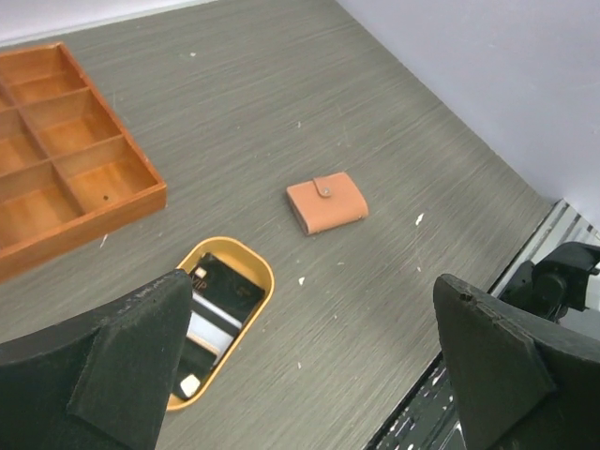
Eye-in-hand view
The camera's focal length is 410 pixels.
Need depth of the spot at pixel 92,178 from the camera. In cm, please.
Approximately 50.6 cm.
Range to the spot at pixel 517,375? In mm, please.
Looks like 83 mm.
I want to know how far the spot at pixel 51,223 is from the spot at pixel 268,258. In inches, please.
Around 9.9 in.
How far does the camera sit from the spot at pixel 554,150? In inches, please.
The camera is 28.9 in from the spot at pixel 554,150.
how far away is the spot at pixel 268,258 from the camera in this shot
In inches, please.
Approximately 20.8 in.
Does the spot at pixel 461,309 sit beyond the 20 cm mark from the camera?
No.
